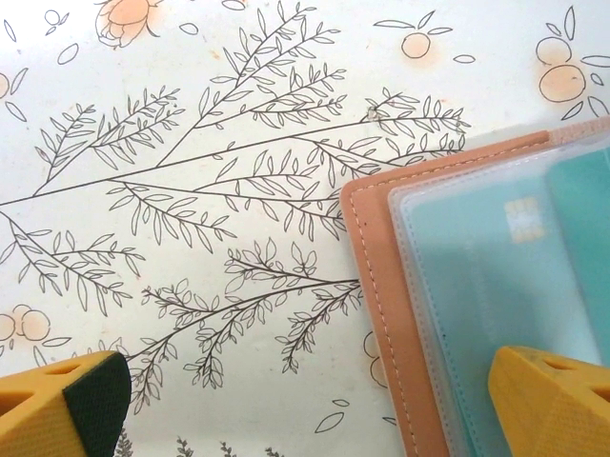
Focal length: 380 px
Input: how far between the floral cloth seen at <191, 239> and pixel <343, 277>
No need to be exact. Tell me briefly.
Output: Looks like 5 centimeters.
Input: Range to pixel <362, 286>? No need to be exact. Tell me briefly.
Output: Depth: 10 centimeters.
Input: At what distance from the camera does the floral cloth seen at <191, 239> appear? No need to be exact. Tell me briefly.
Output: About 11 centimeters.
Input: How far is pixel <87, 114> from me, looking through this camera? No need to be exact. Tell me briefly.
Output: Around 12 centimeters.
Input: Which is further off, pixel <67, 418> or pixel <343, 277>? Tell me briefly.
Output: Pixel <343, 277>, by depth.
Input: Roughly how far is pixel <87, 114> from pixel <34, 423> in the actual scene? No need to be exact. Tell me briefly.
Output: Around 9 centimeters, point to point.
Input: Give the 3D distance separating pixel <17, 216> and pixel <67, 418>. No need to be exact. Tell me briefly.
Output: I get 7 centimeters.
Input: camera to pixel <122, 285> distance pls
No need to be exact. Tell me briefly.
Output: The camera is 11 centimeters from pixel <122, 285>.
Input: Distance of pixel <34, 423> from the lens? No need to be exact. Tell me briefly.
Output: Its depth is about 6 centimeters.
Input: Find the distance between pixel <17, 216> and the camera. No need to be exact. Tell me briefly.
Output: 12 centimeters, roughly.
